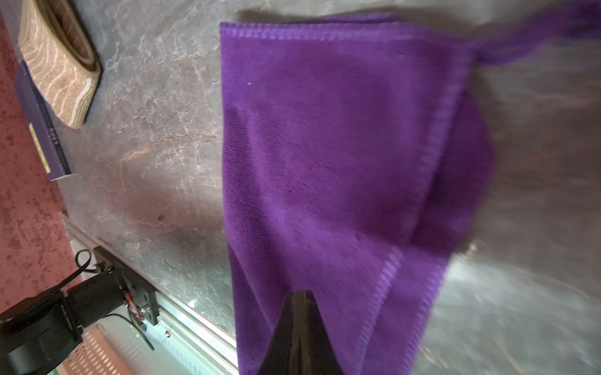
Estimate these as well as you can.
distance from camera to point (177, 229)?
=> 10 inches
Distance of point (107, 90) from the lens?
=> 10 inches
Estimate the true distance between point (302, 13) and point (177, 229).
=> 9 inches
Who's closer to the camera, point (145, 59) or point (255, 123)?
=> point (255, 123)
